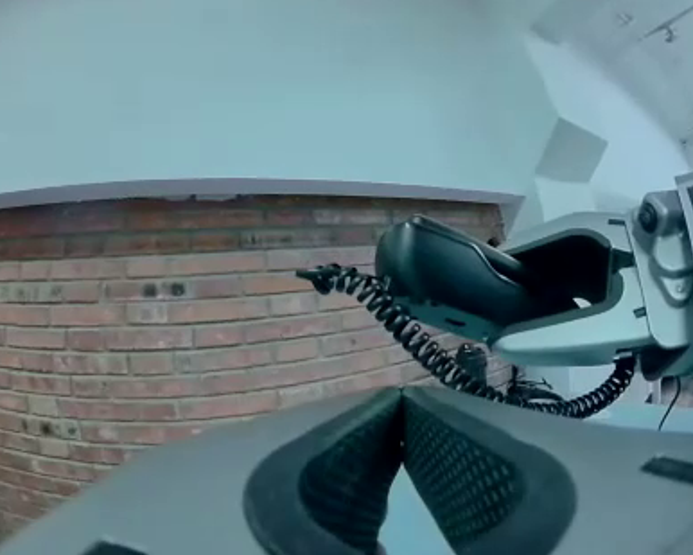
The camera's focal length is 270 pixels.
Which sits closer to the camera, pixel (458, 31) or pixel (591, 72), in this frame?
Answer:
pixel (458, 31)
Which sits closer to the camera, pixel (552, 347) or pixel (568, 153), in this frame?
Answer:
pixel (552, 347)
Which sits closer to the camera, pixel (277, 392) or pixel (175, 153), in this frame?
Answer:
pixel (175, 153)
